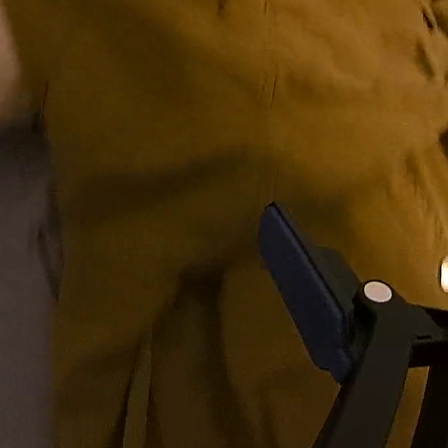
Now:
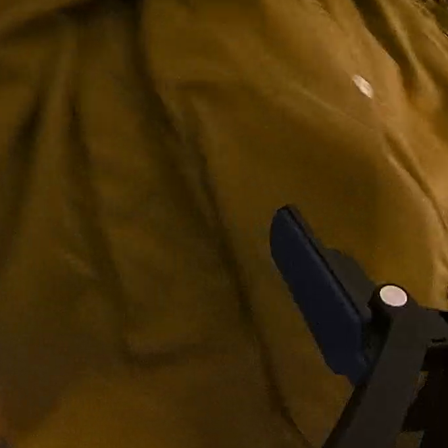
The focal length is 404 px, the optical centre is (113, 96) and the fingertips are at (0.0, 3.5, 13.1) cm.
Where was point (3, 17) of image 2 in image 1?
[77, 344]
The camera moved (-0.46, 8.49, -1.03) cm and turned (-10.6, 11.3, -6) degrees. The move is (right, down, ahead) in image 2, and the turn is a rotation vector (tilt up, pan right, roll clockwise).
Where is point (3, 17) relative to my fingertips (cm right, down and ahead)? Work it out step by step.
In image 1: (77, 344)
Lens distortion: too large to triangulate
Depth by eye ~ 15.0 cm
Right of the camera = (x - centre x) * depth / focal length = (3 - 113) * 15.0 / 404 = -4.1 cm
Down from the camera = (y - centre y) * depth / focal length = (17 - 96) * 15.0 / 404 = -2.9 cm
Offset = (right, down, depth) - fingertips = (-4.1, -2.9, 15.0) - (0.0, 3.5, 13.1) = (-4.1, -6.4, 1.9) cm
Between the fingers? no
